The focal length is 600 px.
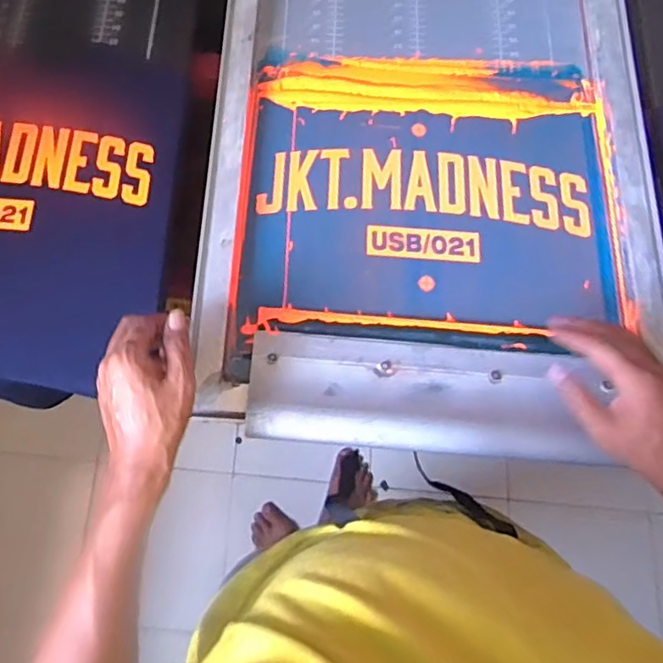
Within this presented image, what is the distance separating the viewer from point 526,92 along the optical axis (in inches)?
26.49

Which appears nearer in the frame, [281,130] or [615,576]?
[281,130]

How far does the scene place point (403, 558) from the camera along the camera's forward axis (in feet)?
1.355

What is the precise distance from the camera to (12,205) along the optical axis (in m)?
0.588

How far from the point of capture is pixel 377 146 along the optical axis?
64.1 cm

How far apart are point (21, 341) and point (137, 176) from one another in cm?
21.4

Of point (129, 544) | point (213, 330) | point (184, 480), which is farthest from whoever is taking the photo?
point (184, 480)

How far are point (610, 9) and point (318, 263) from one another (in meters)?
0.450

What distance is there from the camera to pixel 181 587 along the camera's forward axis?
1251mm

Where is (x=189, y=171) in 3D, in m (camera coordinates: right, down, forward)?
(-0.152, -0.171, 0.602)

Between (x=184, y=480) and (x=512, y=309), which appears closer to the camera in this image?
(x=512, y=309)

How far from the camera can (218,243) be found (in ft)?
1.925

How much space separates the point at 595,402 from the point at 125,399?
0.371 m

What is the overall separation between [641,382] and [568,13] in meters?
0.467

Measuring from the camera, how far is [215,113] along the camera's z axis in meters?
0.607

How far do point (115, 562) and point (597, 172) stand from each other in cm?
59.8

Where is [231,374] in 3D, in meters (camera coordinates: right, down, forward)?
(-0.100, 0.036, 0.591)

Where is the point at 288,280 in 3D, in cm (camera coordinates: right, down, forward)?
(-4.7, -5.7, 61.6)

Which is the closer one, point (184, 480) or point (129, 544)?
point (129, 544)

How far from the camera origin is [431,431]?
55.4 centimetres

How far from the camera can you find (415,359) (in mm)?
585

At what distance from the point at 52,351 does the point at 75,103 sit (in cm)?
27.5

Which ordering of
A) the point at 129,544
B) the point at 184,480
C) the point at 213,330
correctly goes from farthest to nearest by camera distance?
the point at 184,480
the point at 213,330
the point at 129,544
